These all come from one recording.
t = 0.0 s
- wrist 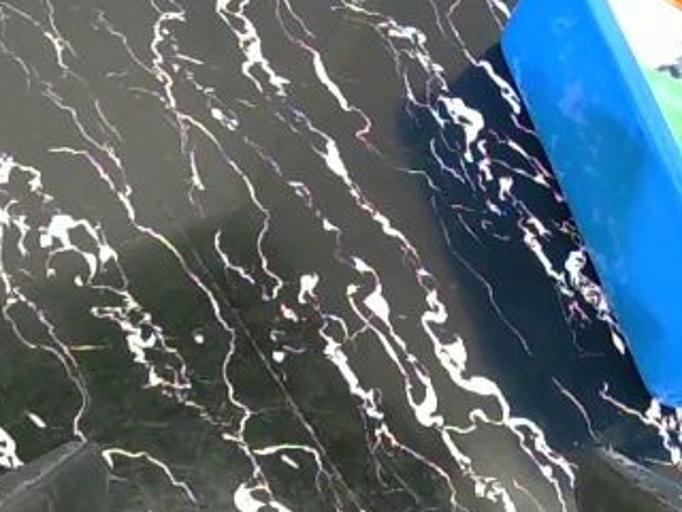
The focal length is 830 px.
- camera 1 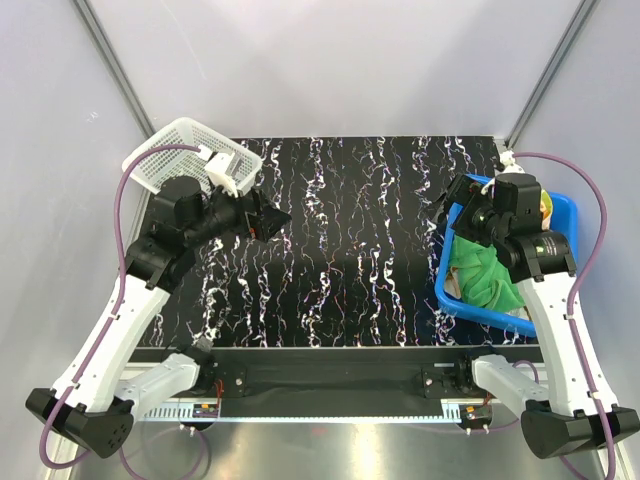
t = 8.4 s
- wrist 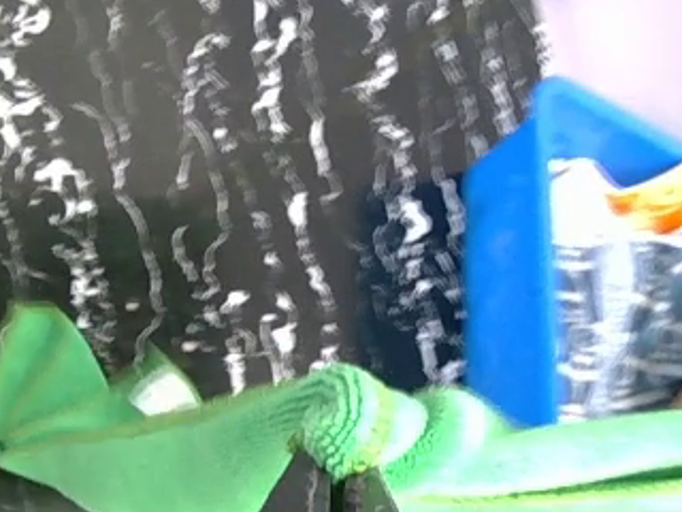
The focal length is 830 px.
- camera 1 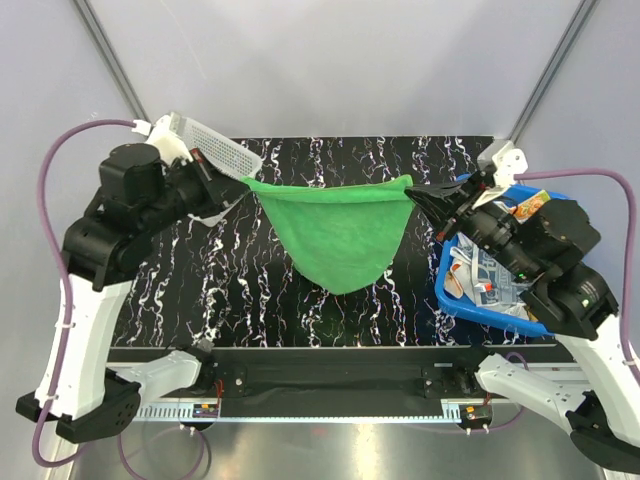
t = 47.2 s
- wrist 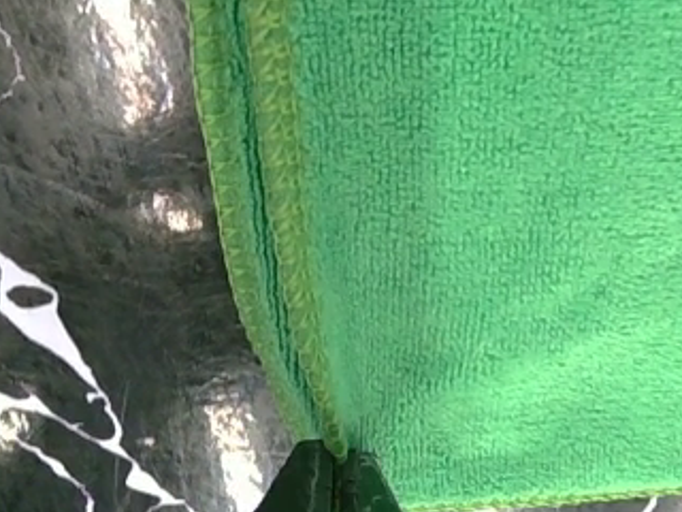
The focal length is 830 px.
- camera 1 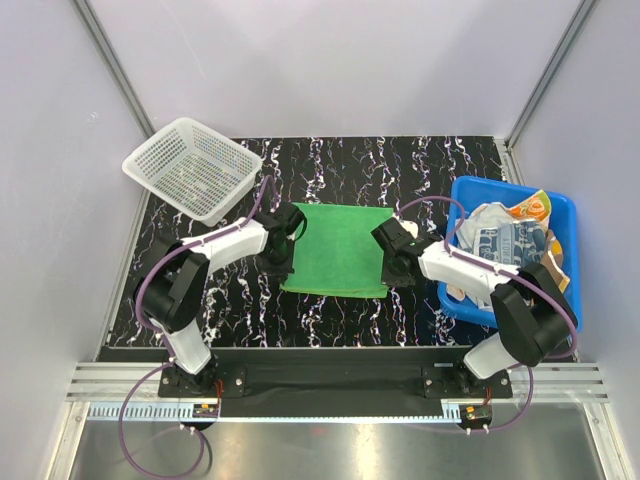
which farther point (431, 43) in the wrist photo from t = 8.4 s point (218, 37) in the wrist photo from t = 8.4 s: Point (431, 43) in the wrist photo from t = 8.4 s
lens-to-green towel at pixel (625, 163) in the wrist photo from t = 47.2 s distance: 12.8 cm
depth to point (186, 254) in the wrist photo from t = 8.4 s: 60.9 cm
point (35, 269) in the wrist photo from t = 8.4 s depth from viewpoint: 54.1 cm
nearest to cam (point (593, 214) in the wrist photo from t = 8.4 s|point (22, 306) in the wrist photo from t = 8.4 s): Point (22, 306) in the wrist photo from t = 8.4 s
